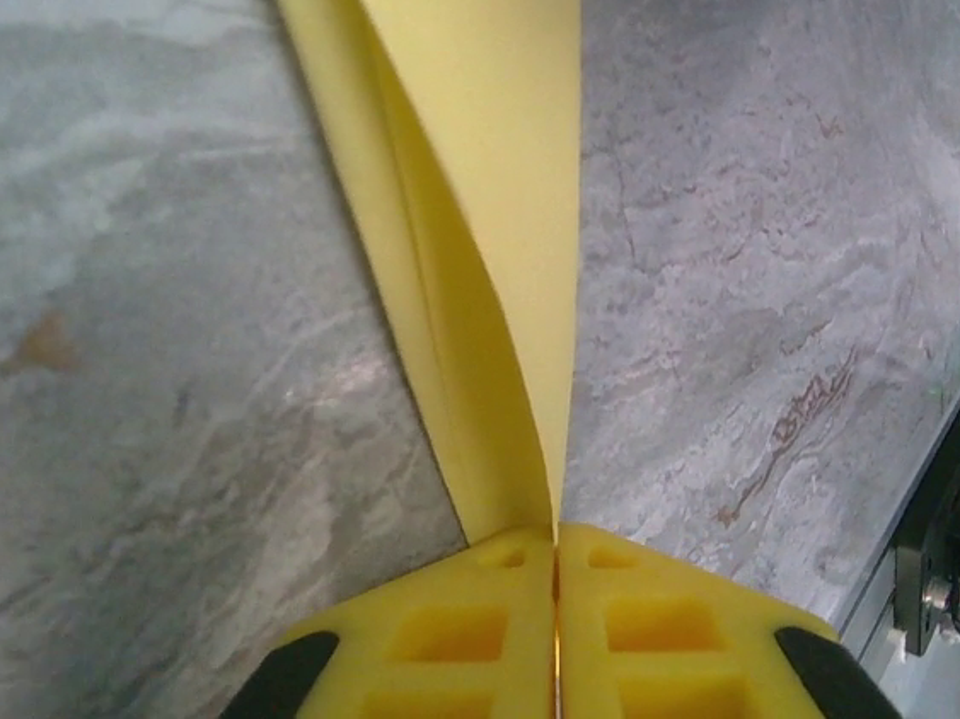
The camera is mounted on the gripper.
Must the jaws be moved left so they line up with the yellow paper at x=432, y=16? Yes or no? yes
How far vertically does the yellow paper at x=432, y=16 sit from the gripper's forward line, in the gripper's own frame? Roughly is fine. up: 7 cm
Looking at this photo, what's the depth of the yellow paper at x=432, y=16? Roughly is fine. approximately 7 cm
